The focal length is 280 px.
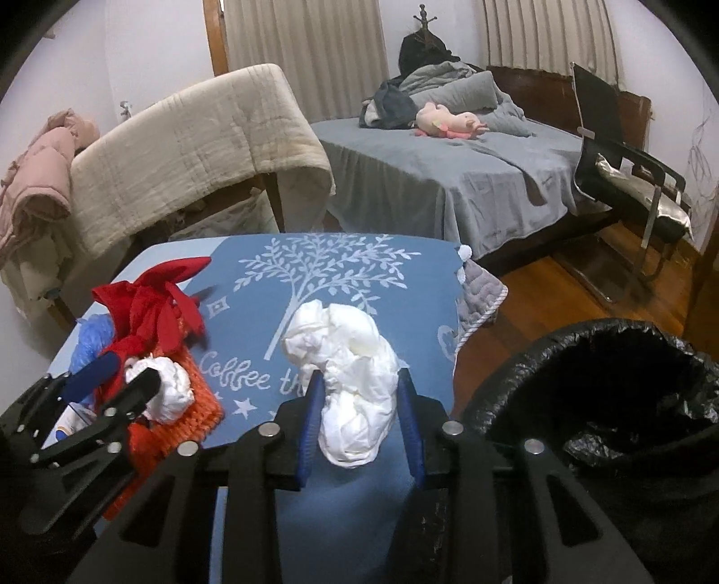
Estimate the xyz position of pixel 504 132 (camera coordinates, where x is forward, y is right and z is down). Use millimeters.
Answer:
(1089, 759, -911)

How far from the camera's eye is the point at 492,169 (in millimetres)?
671

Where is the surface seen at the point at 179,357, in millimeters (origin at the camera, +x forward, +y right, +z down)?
(203, -158, 45)

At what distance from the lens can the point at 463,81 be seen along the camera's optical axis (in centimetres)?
102.9

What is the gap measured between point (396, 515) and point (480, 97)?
1.646 metres

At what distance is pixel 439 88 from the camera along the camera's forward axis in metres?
1.131

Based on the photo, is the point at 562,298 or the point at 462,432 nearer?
the point at 462,432

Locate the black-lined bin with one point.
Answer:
(597, 404)

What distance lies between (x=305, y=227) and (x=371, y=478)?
0.621m

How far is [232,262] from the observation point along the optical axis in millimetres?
324

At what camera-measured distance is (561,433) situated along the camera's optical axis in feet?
0.659

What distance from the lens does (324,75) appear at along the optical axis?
1.852m

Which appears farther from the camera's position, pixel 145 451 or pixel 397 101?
pixel 397 101

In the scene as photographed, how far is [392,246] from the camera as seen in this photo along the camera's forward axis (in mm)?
300

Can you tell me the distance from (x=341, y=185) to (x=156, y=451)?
4.361ft

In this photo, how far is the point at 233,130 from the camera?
46.9 centimetres

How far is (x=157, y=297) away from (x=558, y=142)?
178.5 centimetres

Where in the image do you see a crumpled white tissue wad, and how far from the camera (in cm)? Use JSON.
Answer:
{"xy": [353, 382], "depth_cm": 11.9}

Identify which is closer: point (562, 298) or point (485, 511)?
point (485, 511)
